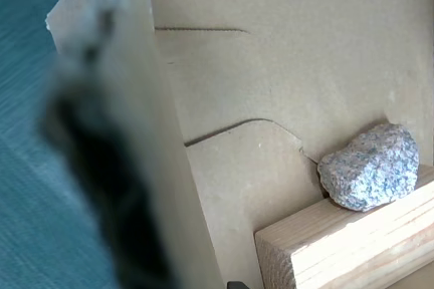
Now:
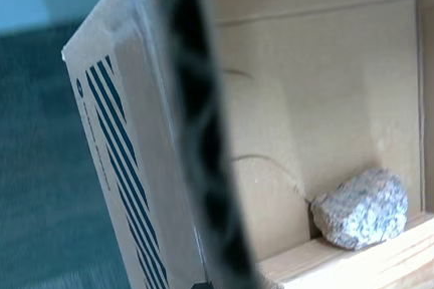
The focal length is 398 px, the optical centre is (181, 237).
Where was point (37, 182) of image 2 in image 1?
out of view
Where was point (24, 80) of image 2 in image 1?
out of view
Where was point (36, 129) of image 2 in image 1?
out of view
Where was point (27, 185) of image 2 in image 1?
out of view
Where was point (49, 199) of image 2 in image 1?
out of view
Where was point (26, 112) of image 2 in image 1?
out of view
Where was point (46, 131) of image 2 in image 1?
out of view
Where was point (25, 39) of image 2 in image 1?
out of view
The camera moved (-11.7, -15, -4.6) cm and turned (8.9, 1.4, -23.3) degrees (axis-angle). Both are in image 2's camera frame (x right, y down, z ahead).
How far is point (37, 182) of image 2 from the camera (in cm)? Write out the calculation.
Same point in image 1: out of view, so can't triangulate
Depth ≈ 32.5 cm
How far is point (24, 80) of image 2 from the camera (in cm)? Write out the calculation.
Same point in image 1: out of view, so can't triangulate
Depth ≈ 31.4 cm
